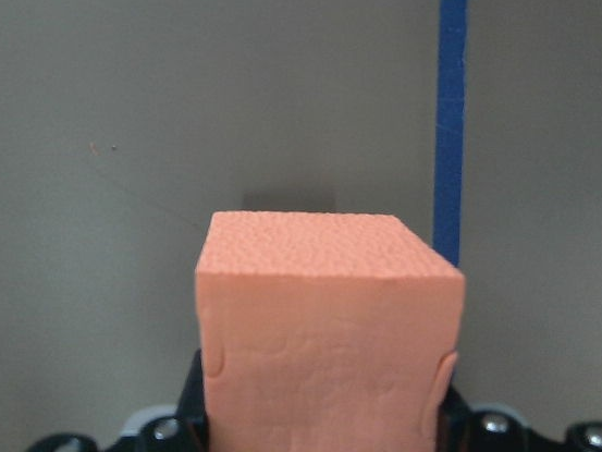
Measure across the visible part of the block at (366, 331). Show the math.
Real span: about 6.0 cm
Edges: (200, 331), (457, 331)
Span in pixels = 457 - 200 = 257 px
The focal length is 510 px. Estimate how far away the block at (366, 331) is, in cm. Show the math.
Distance from the camera = focal length * real span / span in pixels = 510 * 6.0 / 257 = 11.9 cm
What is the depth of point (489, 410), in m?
0.11
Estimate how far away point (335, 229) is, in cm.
14.8
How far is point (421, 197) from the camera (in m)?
0.19
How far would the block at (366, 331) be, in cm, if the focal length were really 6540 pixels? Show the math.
Distance from the camera = focal length * real span / span in pixels = 6540 * 6.0 / 257 = 152.7 cm
